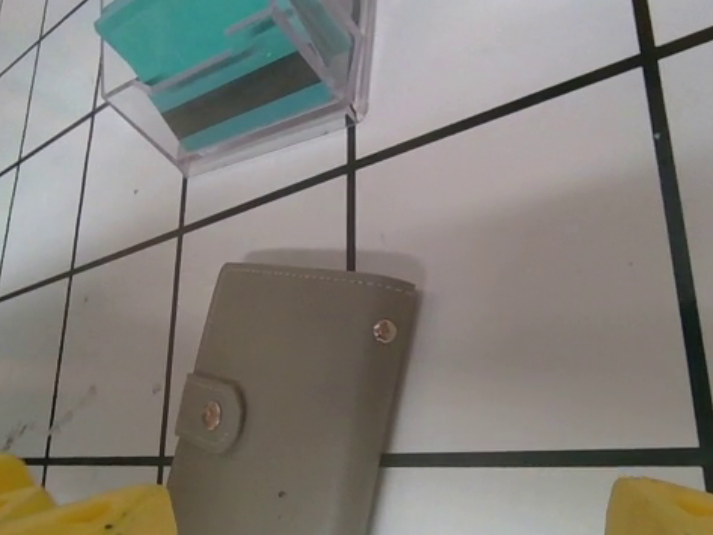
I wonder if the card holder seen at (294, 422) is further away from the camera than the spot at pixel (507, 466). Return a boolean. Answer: True
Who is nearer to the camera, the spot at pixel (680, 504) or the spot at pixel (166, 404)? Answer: The spot at pixel (680, 504)
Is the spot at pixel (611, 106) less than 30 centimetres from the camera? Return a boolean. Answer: True
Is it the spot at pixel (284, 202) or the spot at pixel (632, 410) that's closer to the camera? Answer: The spot at pixel (632, 410)
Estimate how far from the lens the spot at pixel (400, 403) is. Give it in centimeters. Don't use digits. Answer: Eighteen centimetres
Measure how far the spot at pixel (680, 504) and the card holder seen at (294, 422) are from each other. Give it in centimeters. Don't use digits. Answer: Twelve centimetres
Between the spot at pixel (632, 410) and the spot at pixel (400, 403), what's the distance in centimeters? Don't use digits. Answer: Seven centimetres
